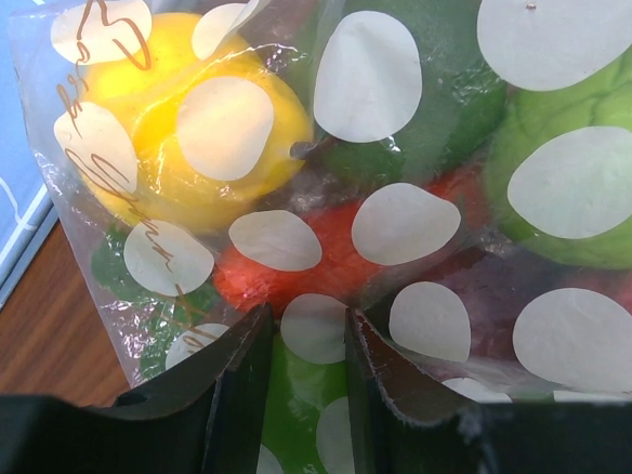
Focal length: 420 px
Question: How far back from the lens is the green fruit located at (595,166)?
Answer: 9.2cm

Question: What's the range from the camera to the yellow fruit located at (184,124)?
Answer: 11.3cm

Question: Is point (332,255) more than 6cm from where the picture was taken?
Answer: yes

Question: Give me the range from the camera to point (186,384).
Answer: 8.0cm

